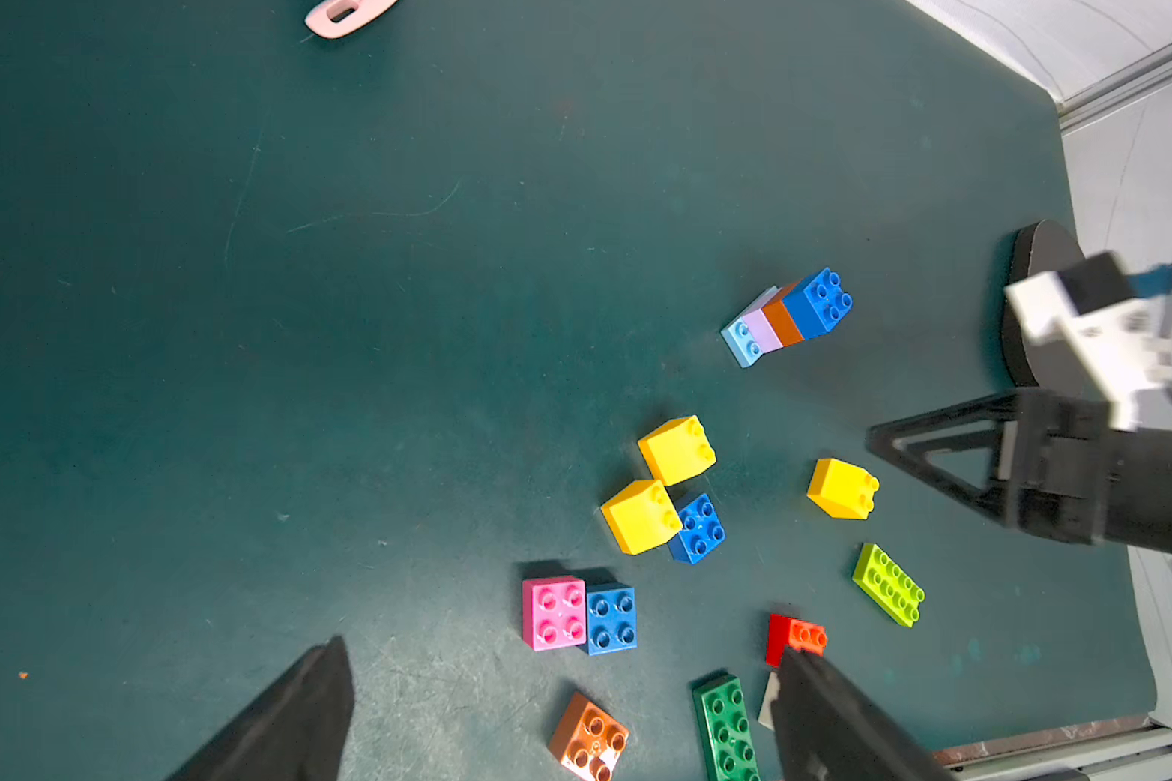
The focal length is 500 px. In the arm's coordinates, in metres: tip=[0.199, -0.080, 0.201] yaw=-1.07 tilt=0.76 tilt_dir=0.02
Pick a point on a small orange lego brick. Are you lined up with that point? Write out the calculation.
Small orange lego brick: at (590, 737)
Spot straight below the gripper: (423, 566)
Offset right in the picture ≈ 0.090 m
Offset up in the picture ≈ -0.087 m
Picture right, in the arm's axes = (cos(yaw), sin(yaw)) = (cos(-1.07), sin(-1.07)) = (0.480, -0.877)
Picture up, in the arm's axes = (-sin(yaw), cos(yaw)) = (0.877, 0.480)
Move = offset right · picture right + offset up · picture up = 0.090 · (0.480, -0.877) + (-0.087) · (0.877, 0.480) = (-0.033, -0.121) m
Goal = tip + move = (0.199, -0.080) + (-0.033, -0.121) = (0.166, -0.201) m
Length of the move = √((-0.033)² + (-0.121)²) = 0.125 m
Lined up (within 0.02 m)? 0.125 ≥ 0.02, so no
